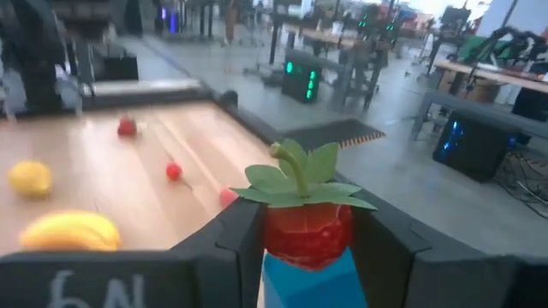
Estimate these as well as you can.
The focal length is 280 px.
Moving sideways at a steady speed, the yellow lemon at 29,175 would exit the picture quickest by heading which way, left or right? left
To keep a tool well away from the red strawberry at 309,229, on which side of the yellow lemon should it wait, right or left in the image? left
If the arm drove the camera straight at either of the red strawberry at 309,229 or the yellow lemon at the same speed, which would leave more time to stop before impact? the yellow lemon
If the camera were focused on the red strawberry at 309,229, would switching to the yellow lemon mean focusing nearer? no
